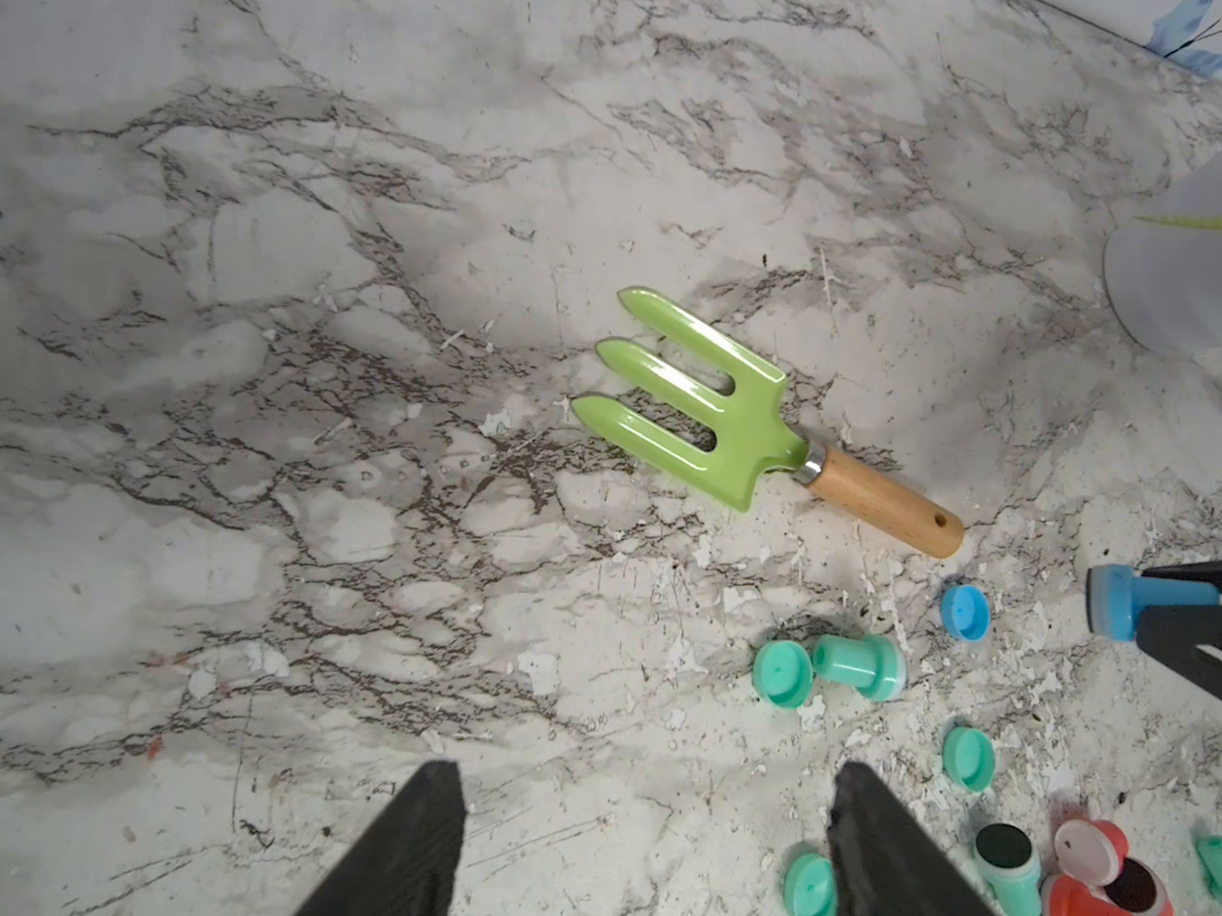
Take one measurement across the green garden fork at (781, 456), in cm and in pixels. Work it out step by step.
True size ≈ 18.9 cm
Edges: (597, 345), (948, 556)
Size in pixels = √((948 − 597)² + (556 − 345)²) = 410 px
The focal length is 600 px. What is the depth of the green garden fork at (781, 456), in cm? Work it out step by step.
Depth = focal length × true size ÷ size in pixels = 600 × 18.9 ÷ 410 = 27.7 cm
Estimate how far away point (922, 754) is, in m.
0.288
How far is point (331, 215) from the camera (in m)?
0.224
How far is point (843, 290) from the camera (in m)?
0.319
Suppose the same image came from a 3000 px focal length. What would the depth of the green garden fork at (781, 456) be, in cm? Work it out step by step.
Depth = focal length × true size ÷ size in pixels = 3000 × 18.9 ÷ 410 = 138.3 cm
